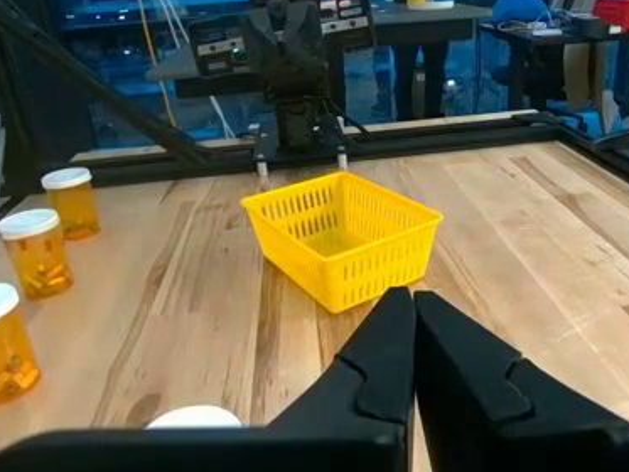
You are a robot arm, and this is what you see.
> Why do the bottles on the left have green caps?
The caps on those bottles are white, not green.
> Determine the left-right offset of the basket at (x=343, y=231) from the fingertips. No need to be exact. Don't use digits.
Thirty-seven millimetres to the left
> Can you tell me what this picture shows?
A yellow plastic basket sits on a wooden table with orange, white-capped bottles to the left, a black gripper in front and another robot arm behind.
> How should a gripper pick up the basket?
Gently pinch one side by the rim.
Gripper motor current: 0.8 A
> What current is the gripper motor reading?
The gripper motor current reads 0.8 A.
